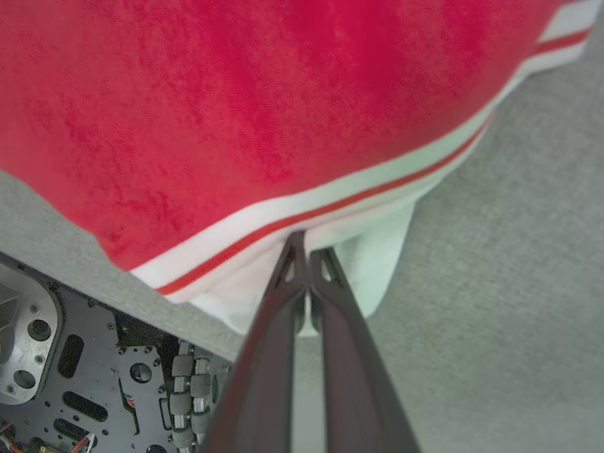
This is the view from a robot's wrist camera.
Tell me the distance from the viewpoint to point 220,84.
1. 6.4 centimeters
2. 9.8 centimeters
2
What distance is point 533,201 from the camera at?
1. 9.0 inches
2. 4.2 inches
2
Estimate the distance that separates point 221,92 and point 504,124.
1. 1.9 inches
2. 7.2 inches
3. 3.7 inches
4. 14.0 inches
3
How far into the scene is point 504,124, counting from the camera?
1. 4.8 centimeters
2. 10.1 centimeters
2
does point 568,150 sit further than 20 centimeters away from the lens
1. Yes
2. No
2
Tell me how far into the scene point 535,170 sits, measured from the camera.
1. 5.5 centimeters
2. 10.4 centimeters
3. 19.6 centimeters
2
